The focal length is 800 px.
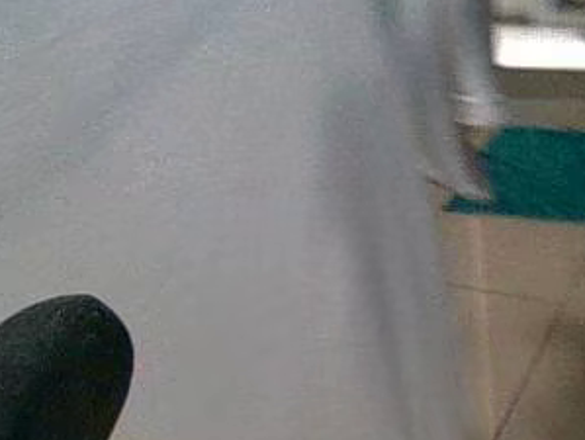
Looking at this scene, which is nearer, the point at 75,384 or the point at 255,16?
the point at 75,384

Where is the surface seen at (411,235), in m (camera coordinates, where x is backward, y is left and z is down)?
(-0.362, -0.054, 0.008)

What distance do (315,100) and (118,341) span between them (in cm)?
18.0

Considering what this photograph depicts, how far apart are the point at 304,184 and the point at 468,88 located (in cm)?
16.3

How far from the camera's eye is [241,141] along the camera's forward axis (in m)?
0.232

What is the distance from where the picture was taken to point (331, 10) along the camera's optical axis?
0.911 ft

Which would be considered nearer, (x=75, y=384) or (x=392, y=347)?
(x=75, y=384)

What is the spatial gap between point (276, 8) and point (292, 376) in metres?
0.117

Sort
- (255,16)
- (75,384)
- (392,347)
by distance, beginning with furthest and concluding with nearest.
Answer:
(392,347) → (255,16) → (75,384)

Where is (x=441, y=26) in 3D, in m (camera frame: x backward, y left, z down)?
(-0.382, -0.070, -0.090)

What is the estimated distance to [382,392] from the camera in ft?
1.102

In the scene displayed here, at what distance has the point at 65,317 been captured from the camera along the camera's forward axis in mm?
92

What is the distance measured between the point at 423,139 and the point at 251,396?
0.623 feet

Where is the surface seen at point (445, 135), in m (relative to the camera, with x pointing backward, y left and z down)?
(-0.410, -0.077, -0.042)

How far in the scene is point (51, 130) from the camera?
0.542 feet

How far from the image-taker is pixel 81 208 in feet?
0.569

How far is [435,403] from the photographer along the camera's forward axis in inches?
15.79

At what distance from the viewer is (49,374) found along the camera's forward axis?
8.0cm

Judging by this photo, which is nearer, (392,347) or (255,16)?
(255,16)

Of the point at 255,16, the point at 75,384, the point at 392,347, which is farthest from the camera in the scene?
the point at 392,347

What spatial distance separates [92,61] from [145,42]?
19 millimetres

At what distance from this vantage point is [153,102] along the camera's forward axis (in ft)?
0.638

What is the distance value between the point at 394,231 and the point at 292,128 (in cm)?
9.9
